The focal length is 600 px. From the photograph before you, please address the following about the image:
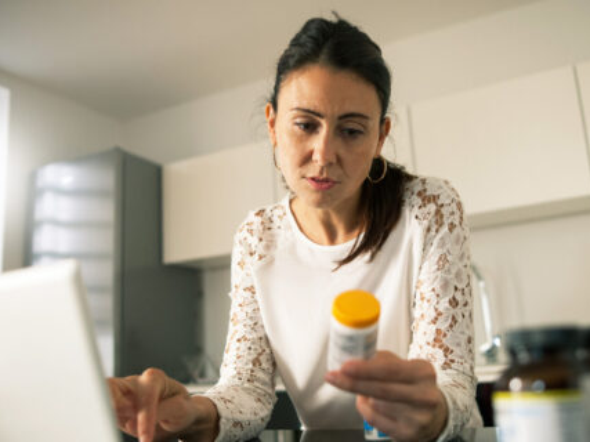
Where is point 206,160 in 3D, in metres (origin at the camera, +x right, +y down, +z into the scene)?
(-0.48, -0.33, 3.26)

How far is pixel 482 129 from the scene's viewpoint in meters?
2.49

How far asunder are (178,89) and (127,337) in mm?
1569

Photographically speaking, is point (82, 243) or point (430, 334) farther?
point (82, 243)

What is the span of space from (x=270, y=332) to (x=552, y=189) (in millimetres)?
1620

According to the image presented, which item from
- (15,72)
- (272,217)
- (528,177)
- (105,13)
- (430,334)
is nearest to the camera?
(430,334)

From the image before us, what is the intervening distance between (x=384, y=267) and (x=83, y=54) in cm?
261

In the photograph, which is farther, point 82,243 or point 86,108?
point 86,108

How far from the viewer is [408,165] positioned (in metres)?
2.68

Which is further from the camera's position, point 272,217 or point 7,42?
point 7,42

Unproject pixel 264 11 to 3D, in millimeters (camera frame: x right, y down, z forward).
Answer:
(-143, -992, 2829)

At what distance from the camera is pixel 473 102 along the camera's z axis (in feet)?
8.29

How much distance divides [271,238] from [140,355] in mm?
1998

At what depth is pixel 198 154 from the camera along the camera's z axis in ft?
12.4

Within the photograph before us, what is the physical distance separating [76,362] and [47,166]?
9.76 feet

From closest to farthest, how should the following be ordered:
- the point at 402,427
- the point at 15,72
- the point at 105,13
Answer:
1. the point at 402,427
2. the point at 105,13
3. the point at 15,72

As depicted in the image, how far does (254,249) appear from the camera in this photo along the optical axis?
121cm

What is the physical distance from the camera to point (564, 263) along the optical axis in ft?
8.35

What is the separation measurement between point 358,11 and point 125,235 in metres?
1.59

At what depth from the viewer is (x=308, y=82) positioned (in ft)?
3.37

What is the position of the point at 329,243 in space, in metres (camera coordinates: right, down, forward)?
(0.07, 0.05, 1.18)

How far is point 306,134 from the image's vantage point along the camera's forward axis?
1.02 meters

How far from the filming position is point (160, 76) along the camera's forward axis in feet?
11.4
